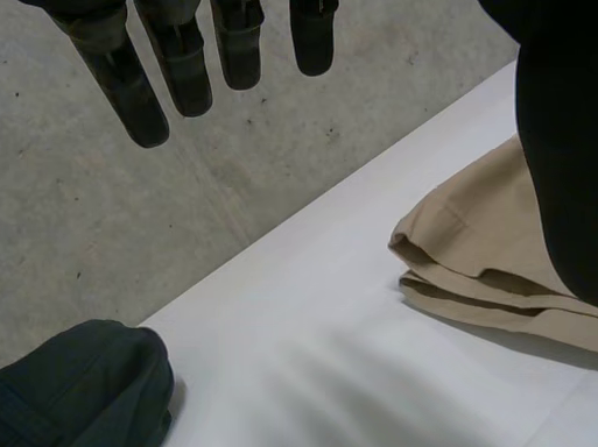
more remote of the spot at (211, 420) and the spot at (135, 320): The spot at (135, 320).
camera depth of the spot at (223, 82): 666 mm.
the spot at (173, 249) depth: 651 mm.
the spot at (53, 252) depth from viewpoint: 592 mm.
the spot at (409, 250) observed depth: 330 mm.
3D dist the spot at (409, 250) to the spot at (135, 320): 446 mm.
